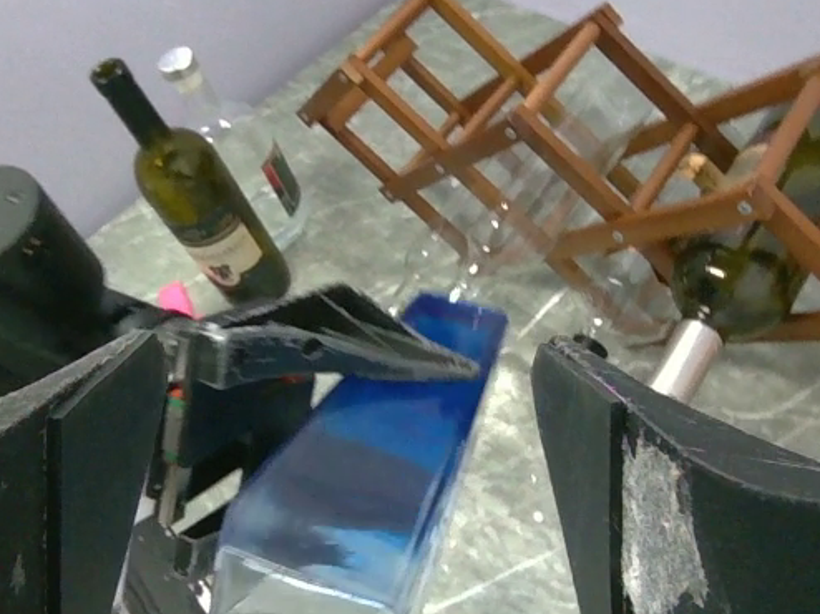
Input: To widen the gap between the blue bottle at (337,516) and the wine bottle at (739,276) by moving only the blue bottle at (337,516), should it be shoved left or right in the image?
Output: Left.
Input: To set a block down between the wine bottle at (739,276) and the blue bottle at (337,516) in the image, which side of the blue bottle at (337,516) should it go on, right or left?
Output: Right.
